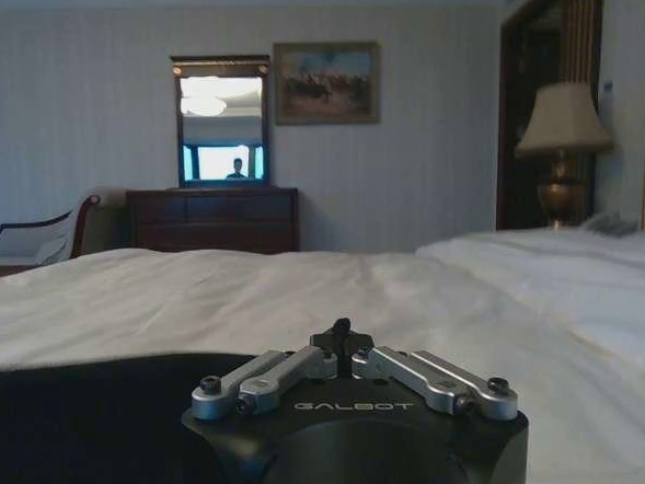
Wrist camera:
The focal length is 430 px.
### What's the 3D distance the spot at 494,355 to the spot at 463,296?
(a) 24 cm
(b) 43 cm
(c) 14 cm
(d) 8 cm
(a)

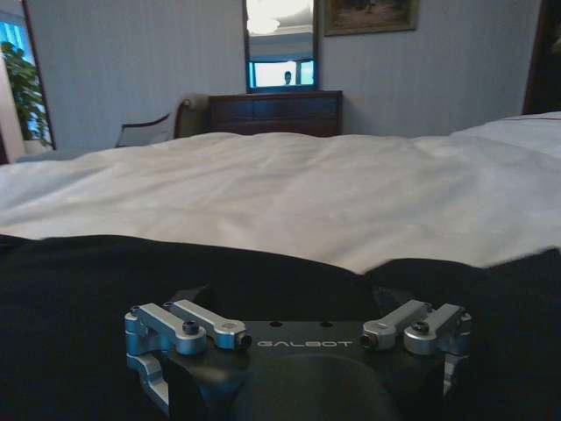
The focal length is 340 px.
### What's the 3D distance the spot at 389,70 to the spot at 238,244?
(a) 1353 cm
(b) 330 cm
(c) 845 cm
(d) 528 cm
(b)

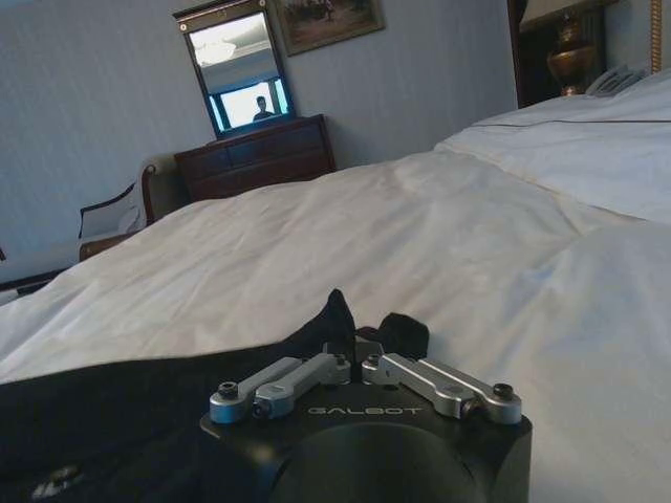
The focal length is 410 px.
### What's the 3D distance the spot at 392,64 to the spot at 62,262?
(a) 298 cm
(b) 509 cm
(a)

